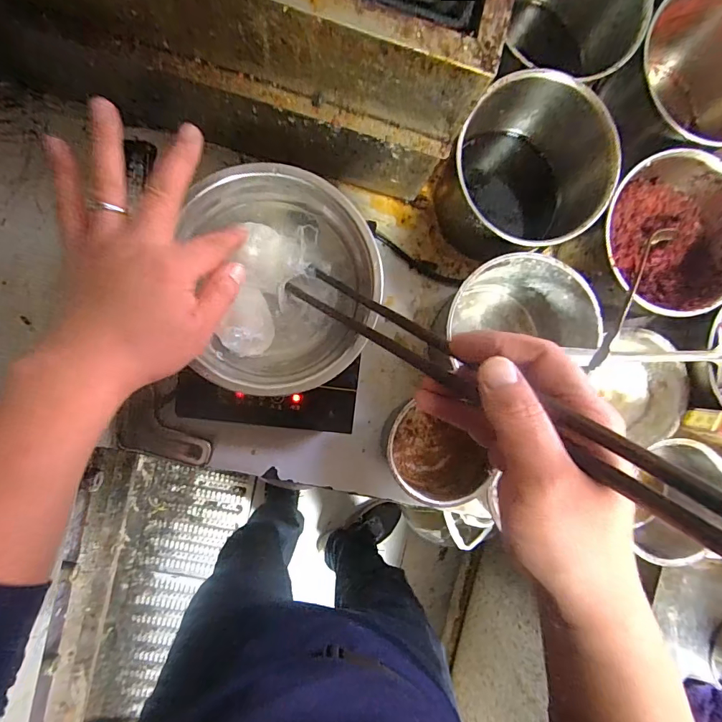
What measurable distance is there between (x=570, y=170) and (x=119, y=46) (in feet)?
1.444

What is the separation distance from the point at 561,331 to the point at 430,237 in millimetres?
185

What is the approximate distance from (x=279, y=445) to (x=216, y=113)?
0.344 meters

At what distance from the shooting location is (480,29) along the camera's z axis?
1.070 ft

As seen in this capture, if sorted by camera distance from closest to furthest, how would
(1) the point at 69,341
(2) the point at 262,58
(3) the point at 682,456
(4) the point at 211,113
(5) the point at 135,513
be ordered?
(1) the point at 69,341, (2) the point at 262,58, (4) the point at 211,113, (3) the point at 682,456, (5) the point at 135,513

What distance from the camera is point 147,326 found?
278 millimetres

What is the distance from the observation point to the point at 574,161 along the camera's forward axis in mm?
487

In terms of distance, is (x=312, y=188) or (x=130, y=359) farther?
(x=312, y=188)

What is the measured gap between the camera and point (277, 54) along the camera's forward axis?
35.2 centimetres

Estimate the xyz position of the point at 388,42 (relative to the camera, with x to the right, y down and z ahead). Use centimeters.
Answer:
(1.8, -21.4, 31.9)

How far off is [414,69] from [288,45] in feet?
0.308

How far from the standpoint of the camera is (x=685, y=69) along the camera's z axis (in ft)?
1.785

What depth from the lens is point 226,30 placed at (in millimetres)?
339

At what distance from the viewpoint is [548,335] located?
20.34 inches

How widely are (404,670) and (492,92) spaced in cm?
55.6

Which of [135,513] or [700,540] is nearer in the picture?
[700,540]

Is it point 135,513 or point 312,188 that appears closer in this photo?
point 312,188

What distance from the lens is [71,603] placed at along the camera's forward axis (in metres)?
0.656

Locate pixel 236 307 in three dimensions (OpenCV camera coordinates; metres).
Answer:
(-0.115, -0.046, 0.396)

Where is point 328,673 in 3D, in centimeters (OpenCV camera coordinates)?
(-2.7, 25.5, 32.5)

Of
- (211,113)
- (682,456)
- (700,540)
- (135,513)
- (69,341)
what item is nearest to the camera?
(700,540)

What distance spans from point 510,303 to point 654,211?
17.0 centimetres

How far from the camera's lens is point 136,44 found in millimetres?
365
